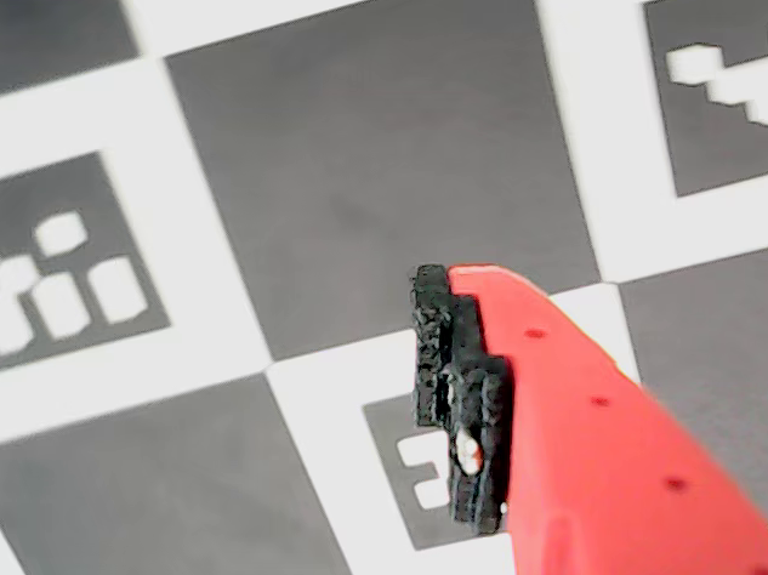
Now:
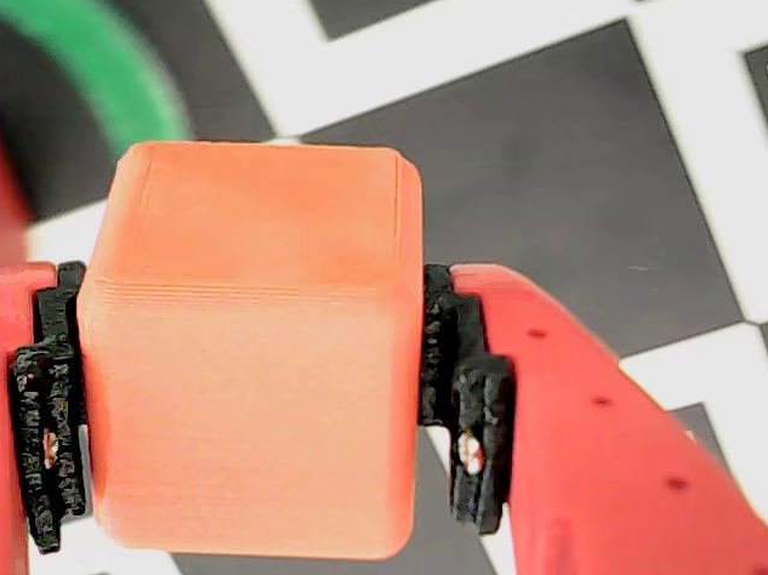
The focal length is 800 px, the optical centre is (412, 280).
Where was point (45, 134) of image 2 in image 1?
out of view
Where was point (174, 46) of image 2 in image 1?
out of view
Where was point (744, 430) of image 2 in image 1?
out of view
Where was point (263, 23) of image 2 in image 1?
out of view
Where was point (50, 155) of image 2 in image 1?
out of view
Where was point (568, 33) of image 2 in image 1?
out of view
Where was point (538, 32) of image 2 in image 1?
out of view
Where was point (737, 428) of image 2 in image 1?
out of view
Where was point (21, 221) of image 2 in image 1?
out of view
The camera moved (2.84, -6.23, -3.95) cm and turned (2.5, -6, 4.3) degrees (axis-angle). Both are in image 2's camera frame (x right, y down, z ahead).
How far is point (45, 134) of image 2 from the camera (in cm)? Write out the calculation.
Match in image 1: out of view, so can't triangulate
Depth ≈ 15.8 cm
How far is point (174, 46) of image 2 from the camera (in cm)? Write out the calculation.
Match in image 1: out of view, so can't triangulate
Depth ≈ 15.1 cm
